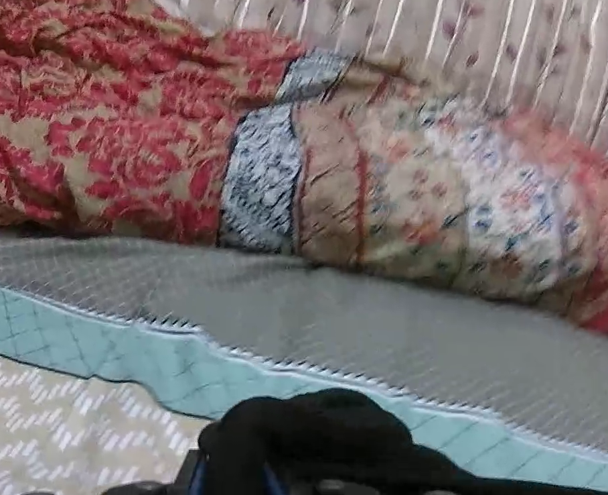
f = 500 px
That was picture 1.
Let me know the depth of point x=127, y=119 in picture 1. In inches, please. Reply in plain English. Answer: It's about 22.3 inches away.
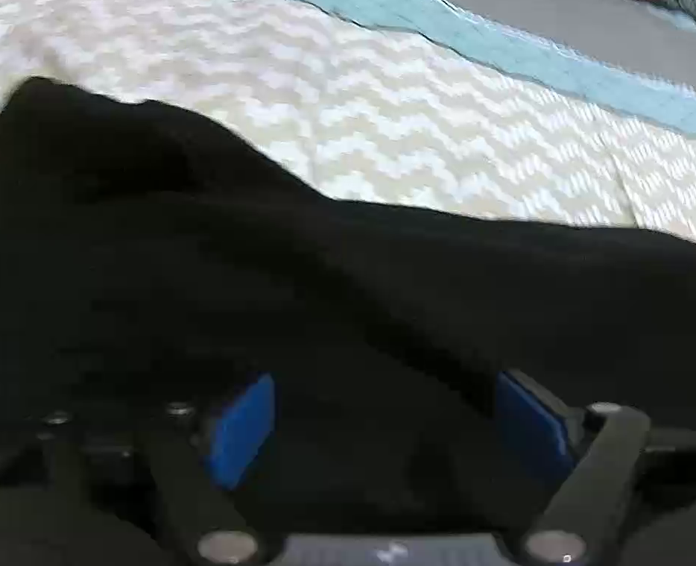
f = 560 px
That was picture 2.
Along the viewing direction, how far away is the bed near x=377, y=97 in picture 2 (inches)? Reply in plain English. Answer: The depth is 13.3 inches.
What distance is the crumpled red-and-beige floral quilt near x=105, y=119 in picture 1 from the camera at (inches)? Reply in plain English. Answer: 22.0 inches, roughly.
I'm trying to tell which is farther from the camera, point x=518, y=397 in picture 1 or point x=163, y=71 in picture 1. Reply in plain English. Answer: Point x=163, y=71 in picture 1, it's more distant.
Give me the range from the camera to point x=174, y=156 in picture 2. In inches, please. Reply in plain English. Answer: Close to 7.7 inches.
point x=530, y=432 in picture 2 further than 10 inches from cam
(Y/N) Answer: N.
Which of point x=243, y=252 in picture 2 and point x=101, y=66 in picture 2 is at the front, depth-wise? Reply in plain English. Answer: Should be point x=243, y=252 in picture 2.
